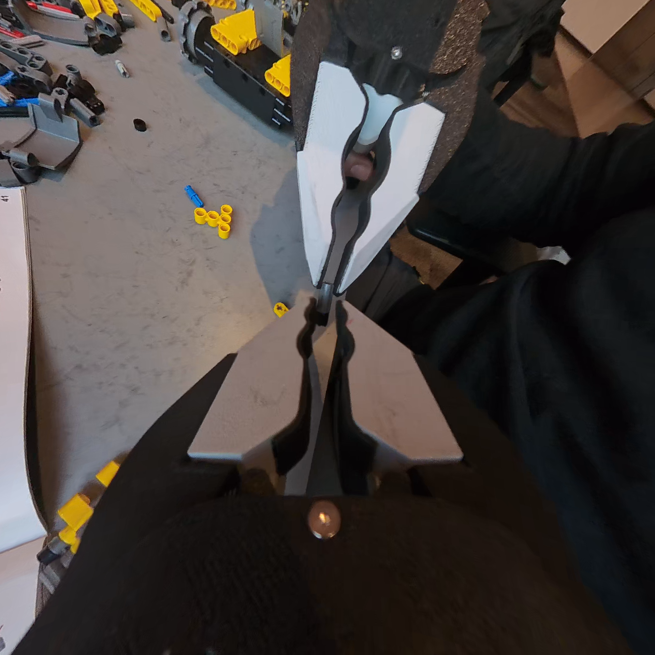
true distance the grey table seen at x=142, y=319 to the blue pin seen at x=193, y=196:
9cm
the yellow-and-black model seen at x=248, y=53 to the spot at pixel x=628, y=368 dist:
34cm
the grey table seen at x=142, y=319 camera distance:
16cm
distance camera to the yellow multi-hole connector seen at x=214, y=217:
19cm
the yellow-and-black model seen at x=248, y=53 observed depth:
22cm
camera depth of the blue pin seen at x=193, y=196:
19cm
